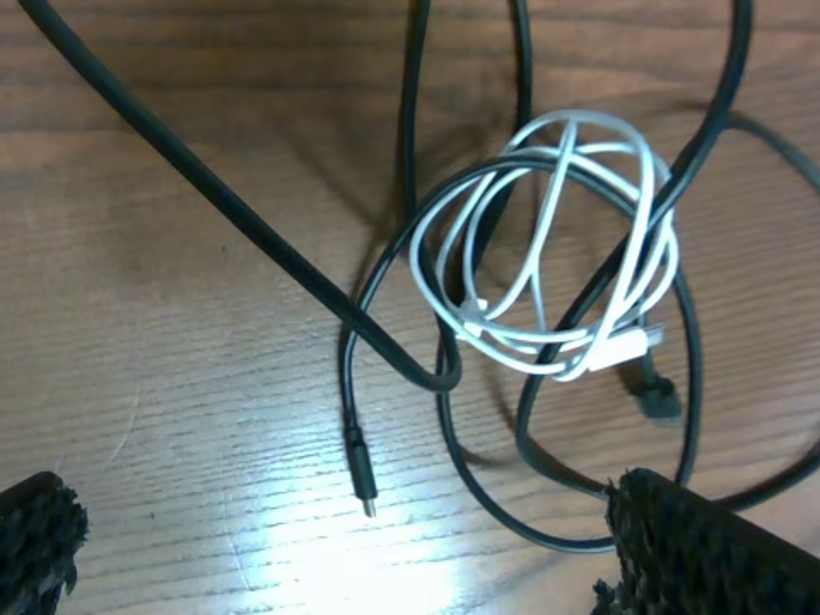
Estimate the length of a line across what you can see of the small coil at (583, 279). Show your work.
Real span ≈ 7.9 cm
Endpoints: (501, 172), (640, 354)
Apparent span = √((640 - 501)² + (354 - 172)²) = 229 px
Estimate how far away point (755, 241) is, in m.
0.233
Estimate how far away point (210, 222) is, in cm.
19.9
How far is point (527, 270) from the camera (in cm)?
18.1
